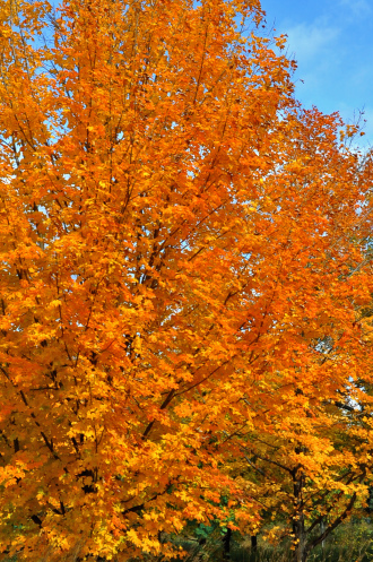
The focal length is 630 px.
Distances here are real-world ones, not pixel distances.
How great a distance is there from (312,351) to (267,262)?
10.6ft

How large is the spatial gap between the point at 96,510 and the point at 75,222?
276cm

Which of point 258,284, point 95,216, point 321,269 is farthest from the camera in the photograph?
point 321,269

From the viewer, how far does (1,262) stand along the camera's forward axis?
20.4 feet

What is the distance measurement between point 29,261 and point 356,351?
559cm

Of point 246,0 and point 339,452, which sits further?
point 339,452

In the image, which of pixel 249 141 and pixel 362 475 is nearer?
pixel 249 141

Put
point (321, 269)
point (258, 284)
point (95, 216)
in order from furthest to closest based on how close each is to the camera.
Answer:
point (321, 269) → point (258, 284) → point (95, 216)

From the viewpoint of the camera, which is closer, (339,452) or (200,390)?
(200,390)

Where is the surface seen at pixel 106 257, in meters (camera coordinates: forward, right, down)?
(5.74, -0.72, -0.21)

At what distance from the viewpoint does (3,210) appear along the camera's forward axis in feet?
20.1

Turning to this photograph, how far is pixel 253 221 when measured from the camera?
22.2 feet

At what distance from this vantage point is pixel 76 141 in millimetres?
6417

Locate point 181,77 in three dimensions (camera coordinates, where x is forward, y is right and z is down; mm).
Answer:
(6733, -53, -2121)

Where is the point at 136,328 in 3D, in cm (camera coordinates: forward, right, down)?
(580, -46, 44)

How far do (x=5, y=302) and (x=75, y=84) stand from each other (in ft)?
7.46

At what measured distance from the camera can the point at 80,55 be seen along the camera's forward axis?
631 centimetres

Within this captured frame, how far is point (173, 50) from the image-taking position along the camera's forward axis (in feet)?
22.5

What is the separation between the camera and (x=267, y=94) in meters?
6.86

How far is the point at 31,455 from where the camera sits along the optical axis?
612cm

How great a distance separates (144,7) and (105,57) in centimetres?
105

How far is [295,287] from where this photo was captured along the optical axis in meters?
7.65

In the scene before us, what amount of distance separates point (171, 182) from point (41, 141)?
136 centimetres
